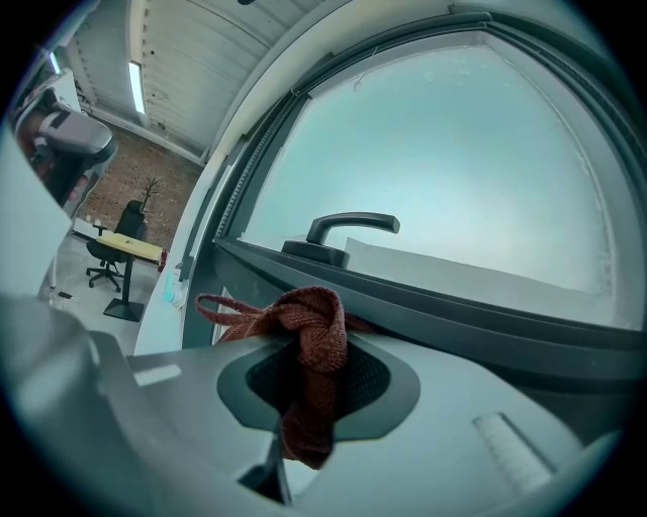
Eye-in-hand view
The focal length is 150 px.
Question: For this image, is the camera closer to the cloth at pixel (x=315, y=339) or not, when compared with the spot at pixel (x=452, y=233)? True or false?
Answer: true

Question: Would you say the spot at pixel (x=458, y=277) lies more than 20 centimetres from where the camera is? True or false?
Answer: false

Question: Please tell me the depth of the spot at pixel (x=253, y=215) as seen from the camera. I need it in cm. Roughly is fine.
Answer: about 48 centimetres

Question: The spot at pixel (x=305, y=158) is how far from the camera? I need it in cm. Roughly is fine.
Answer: about 36 centimetres

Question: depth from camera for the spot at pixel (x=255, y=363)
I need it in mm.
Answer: about 56 millimetres

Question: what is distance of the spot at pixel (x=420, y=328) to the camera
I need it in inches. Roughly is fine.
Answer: about 3 inches

